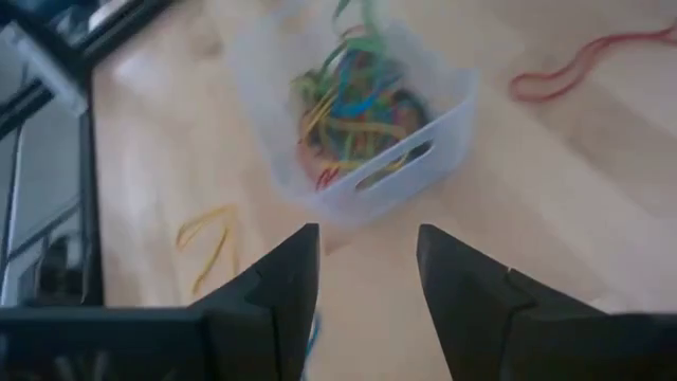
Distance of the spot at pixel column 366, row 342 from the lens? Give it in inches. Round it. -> Its depth is about 9 inches.
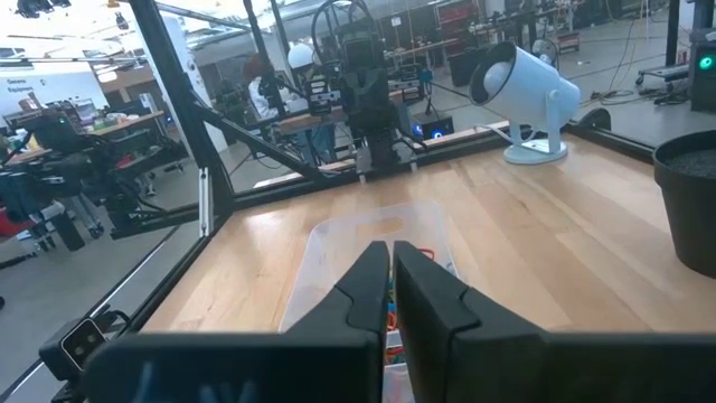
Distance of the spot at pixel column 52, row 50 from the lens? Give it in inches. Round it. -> Its depth is about 142 inches.
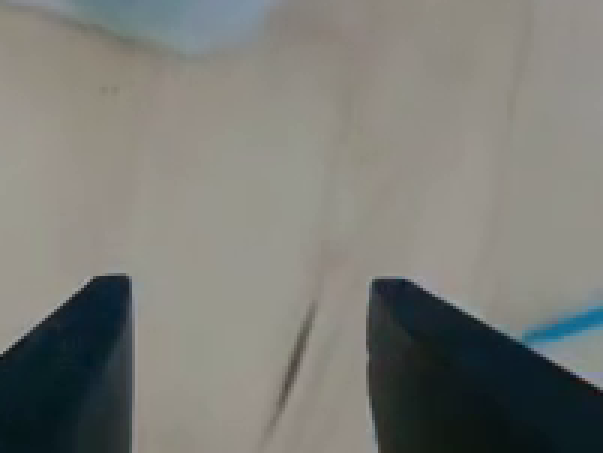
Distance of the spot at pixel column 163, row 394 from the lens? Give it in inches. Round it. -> Its depth is about 9 inches.
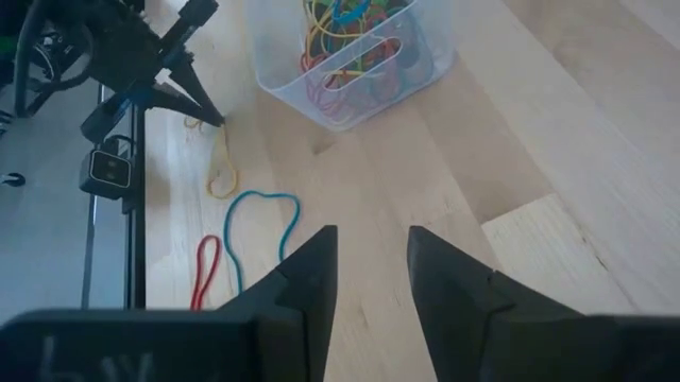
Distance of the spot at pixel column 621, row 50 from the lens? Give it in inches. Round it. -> Its depth is about 8 inches.
